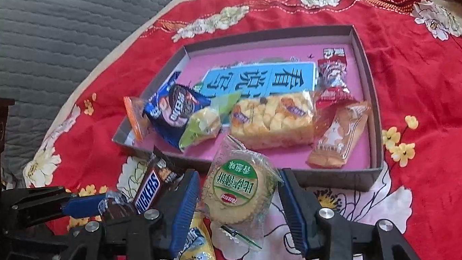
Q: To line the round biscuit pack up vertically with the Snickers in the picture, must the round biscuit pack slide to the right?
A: No.
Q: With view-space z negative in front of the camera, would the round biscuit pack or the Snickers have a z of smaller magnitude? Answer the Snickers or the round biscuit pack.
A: The round biscuit pack.
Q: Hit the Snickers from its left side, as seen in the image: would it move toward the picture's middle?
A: Yes.
